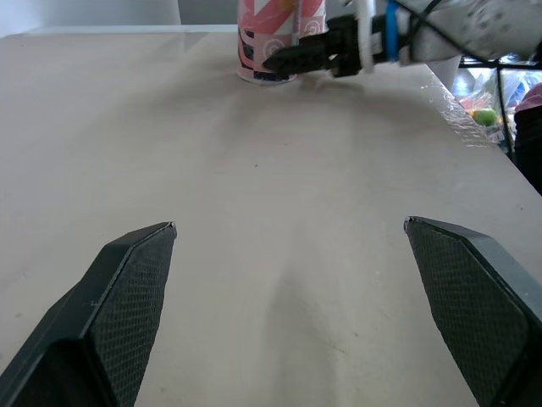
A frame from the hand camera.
(1) Which is at less depth: pixel (253, 57) or pixel (124, 267)?
Solution: pixel (124, 267)
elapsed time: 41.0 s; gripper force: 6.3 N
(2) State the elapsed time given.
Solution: The elapsed time is 41.0 s.
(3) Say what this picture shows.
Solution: A gripper's two dark, textured fingers frame a mostly bare pale tabletop, with a pink patterned cylindrical container and another robotic arm's gripper at the far side.
(4) Less than 63 centimetres from the camera: is that where the point @ (269, 38) is? (Y/N)
Solution: Y
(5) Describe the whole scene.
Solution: The view looks across a pale, slightly marked tabletop, with two black gripper fingers at the lower left and lower right. At the far edge, a cylindrical container with a pink, white and red pattern stands next to the black end of another robotic arm, which has cables and a blue band. Some blurry, colourful items are visible beyond the table at the right.
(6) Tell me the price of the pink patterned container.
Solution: Can't tell from the photo.
